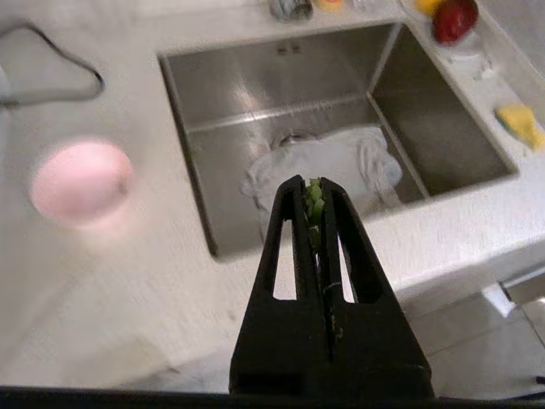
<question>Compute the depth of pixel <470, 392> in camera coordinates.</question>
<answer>Its depth is about 44.9 in.</answer>
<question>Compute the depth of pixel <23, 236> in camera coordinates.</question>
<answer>Its depth is about 19.0 in.</answer>
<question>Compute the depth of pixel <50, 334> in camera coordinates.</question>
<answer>Its depth is about 16.7 in.</answer>
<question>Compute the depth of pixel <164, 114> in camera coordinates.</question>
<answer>Its depth is about 23.8 in.</answer>
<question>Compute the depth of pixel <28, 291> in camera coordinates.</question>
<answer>Its depth is about 17.6 in.</answer>
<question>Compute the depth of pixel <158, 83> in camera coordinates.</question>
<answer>Its depth is about 24.9 in.</answer>
